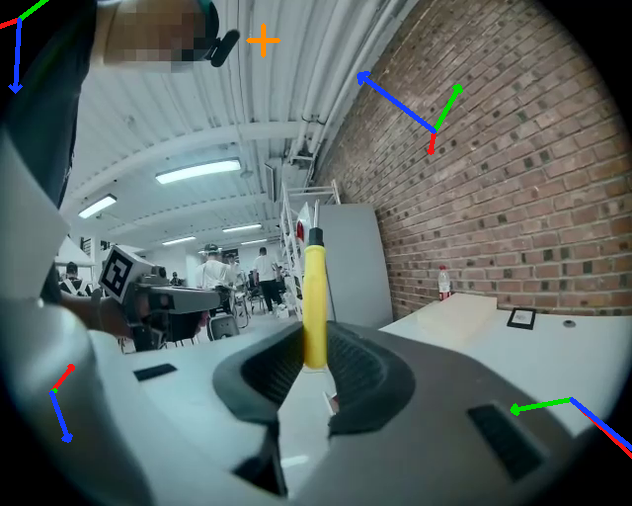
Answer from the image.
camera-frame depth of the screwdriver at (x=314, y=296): 0.12 meters.
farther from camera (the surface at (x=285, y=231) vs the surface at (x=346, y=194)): The surface at (x=285, y=231).
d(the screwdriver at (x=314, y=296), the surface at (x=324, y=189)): 1.82 meters.
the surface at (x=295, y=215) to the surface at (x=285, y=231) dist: 0.93 meters.
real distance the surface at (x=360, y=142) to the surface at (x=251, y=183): 2.41 meters.
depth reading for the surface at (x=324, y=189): 1.75 meters.
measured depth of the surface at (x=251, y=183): 2.78 meters.
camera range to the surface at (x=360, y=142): 1.17 meters.
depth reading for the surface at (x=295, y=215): 1.52 meters.
